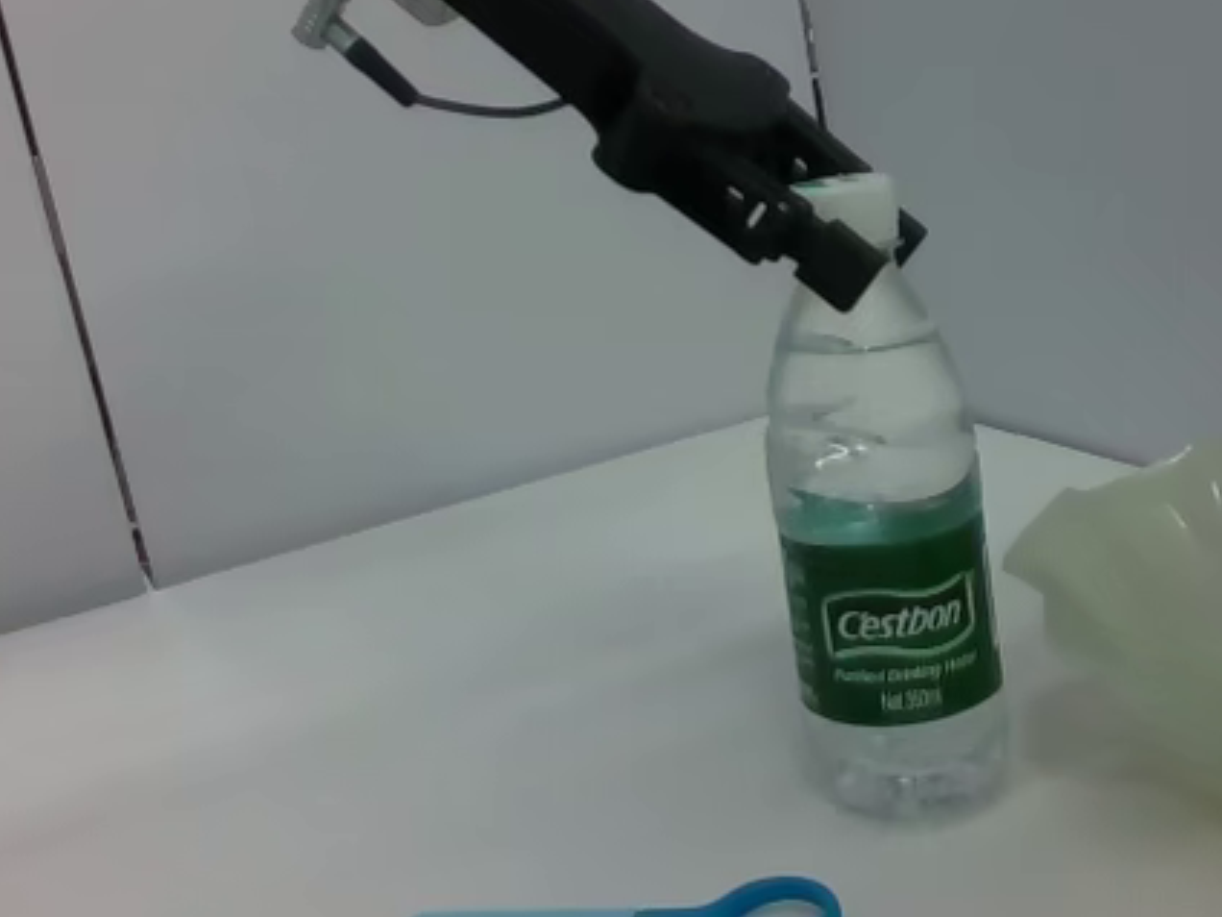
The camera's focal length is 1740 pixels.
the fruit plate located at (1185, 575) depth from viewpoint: 578mm
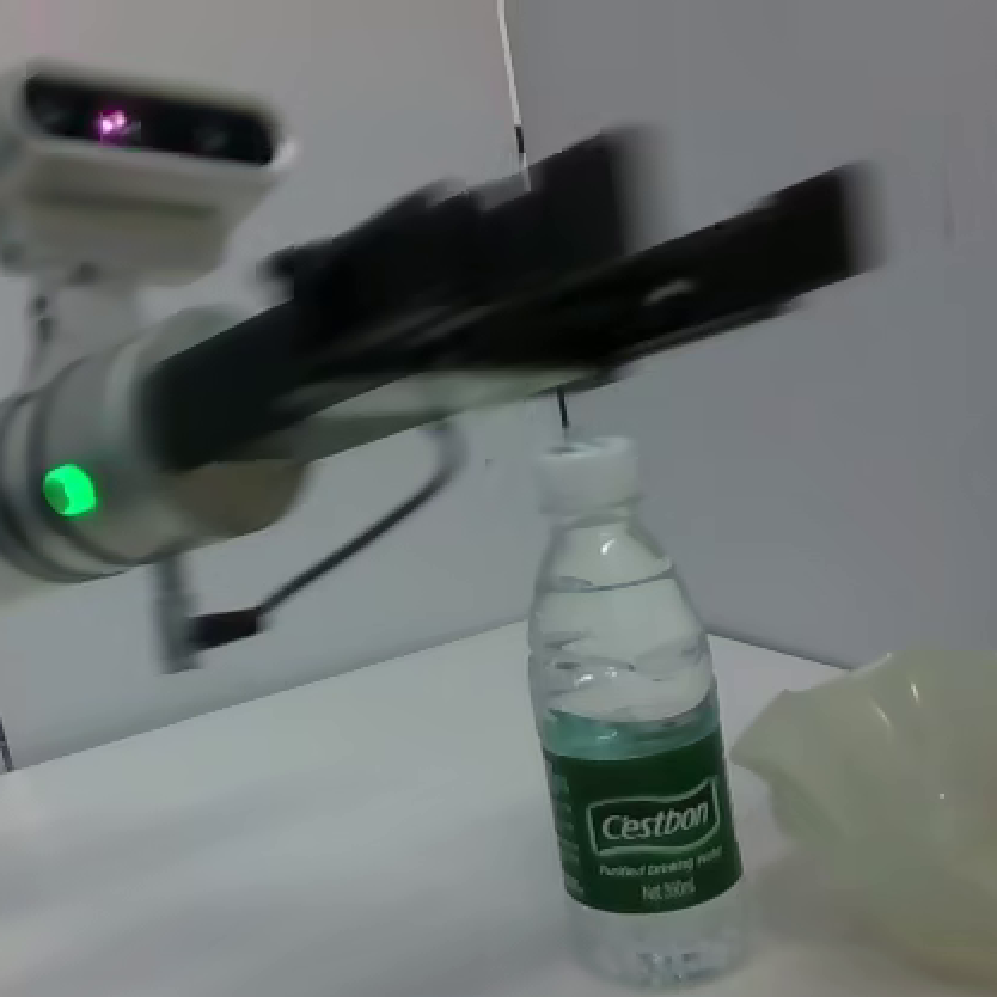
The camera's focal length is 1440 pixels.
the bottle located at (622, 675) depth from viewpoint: 458mm
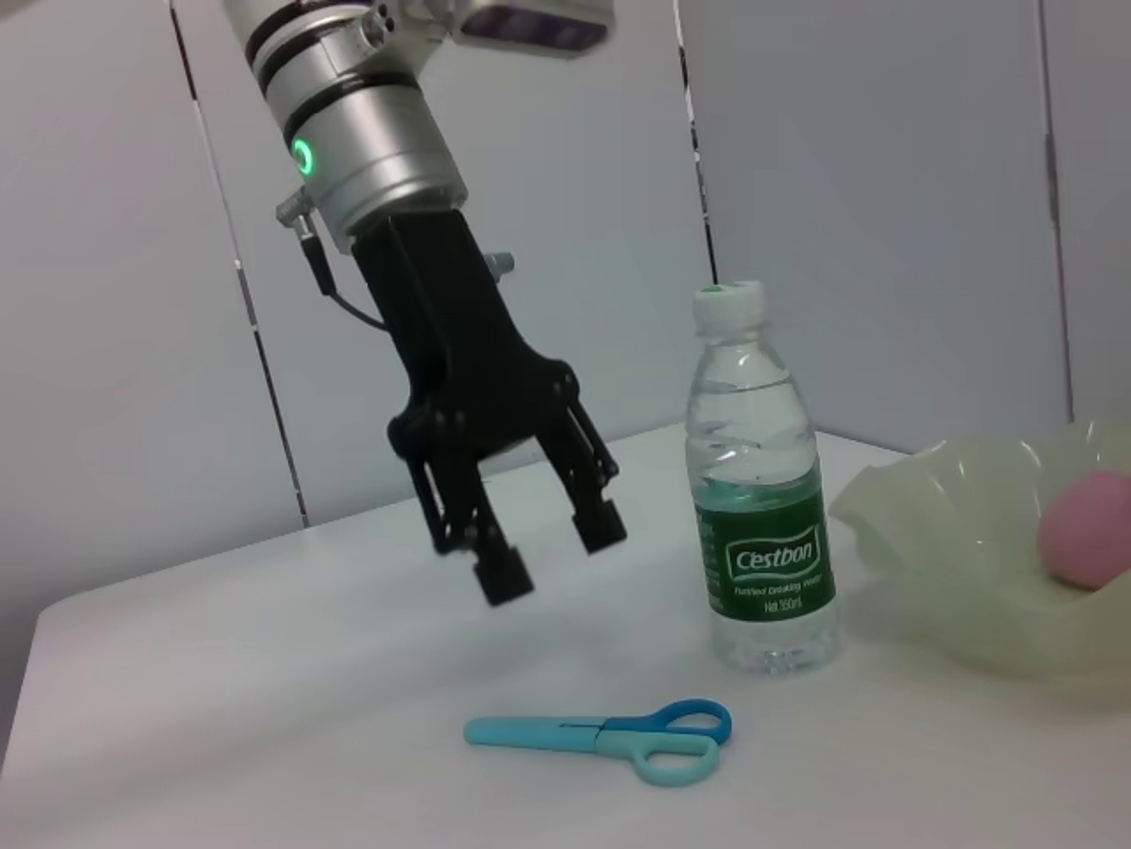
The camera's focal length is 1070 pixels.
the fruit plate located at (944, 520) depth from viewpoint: 576mm
